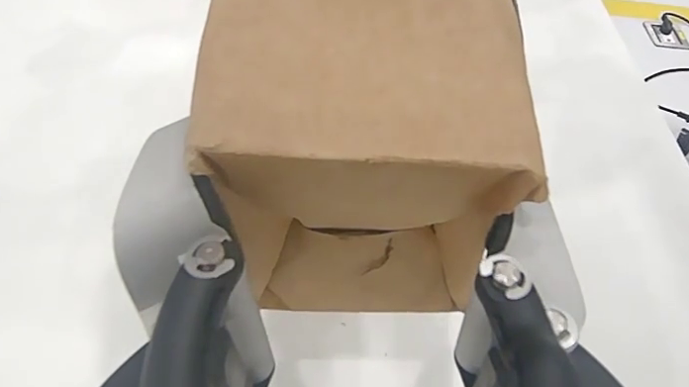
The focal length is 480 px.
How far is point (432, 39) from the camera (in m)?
0.119
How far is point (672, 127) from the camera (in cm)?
119.1
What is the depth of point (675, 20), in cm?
158.1
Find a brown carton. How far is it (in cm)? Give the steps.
Pixel: (362, 125)
Edges: (191, 109), (537, 131)
Apparent size = √((537 - 191)² + (131 - 109)²) = 347 px
Physical size ≈ 7.6 cm
Depth = focal length × physical size / apparent size = 480 × 7.6 / 347 = 10.5 cm
